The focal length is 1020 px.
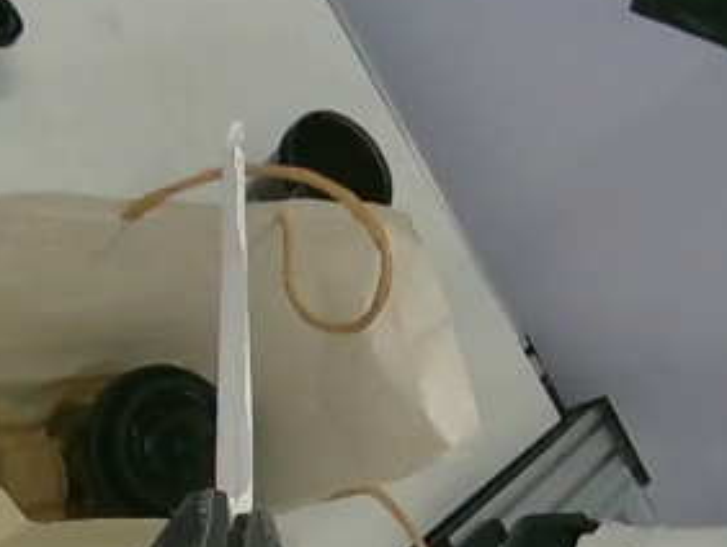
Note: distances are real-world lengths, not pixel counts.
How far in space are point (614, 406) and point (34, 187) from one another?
22.38 inches

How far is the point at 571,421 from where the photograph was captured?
3.108ft

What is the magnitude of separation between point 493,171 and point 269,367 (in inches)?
18.65

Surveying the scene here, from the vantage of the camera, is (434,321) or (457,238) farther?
(457,238)

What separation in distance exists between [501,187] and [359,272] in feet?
1.613

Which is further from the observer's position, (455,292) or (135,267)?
(455,292)

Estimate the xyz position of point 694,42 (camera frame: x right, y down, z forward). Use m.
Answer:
(0.248, -0.171, 0.820)

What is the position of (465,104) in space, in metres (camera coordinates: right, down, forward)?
(0.089, -0.149, 0.955)

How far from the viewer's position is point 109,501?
0.499 m

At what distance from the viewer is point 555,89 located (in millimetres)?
899

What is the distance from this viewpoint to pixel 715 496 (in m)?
0.927

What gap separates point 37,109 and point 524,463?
19.37 inches

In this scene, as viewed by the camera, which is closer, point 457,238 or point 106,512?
point 106,512

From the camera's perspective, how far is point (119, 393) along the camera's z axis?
20.09 inches

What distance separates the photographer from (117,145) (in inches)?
28.59

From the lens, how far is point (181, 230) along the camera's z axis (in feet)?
1.332

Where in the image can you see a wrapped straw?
(235, 318)

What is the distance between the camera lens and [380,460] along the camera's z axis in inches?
18.78
